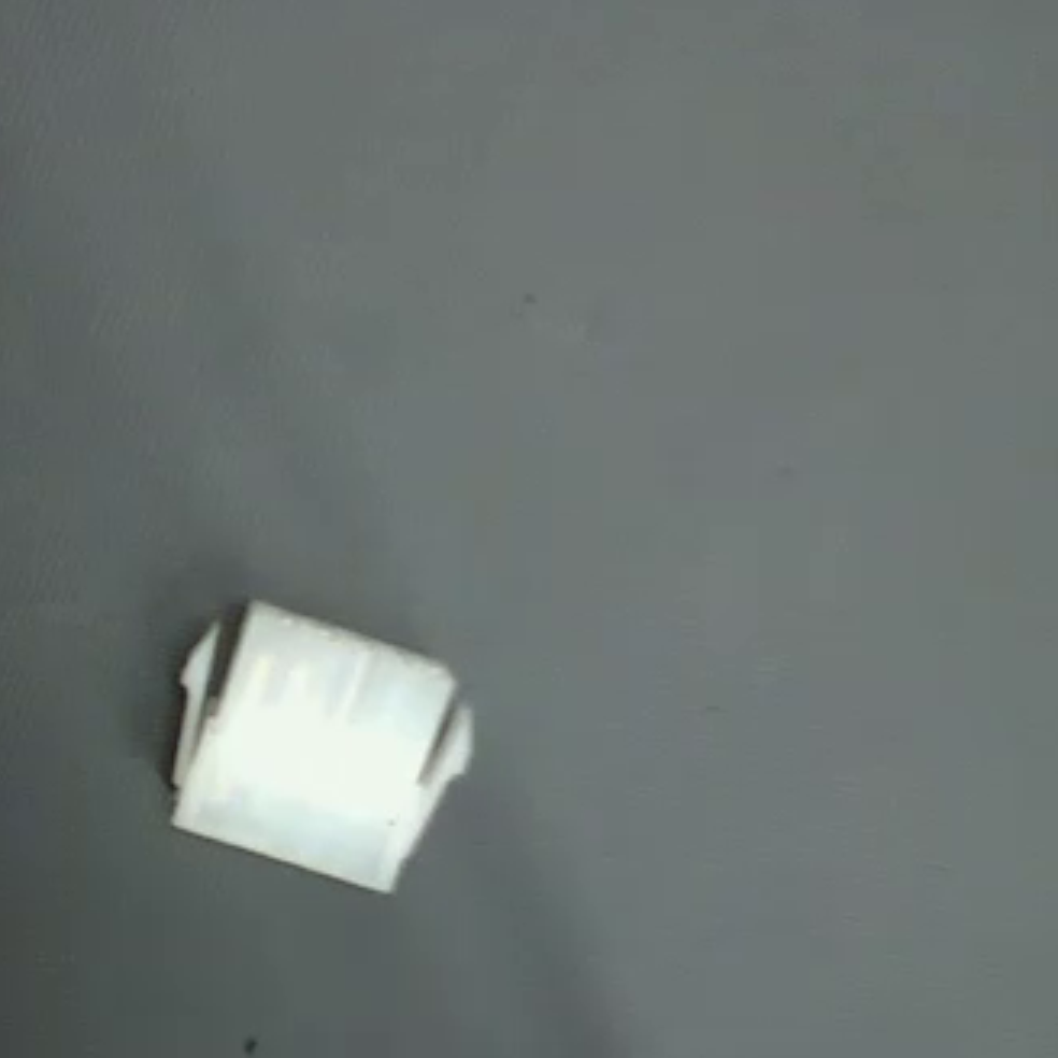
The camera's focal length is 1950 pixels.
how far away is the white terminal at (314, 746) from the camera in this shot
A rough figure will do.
About 20 centimeters.
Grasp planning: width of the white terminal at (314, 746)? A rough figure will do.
About 3 centimeters across.
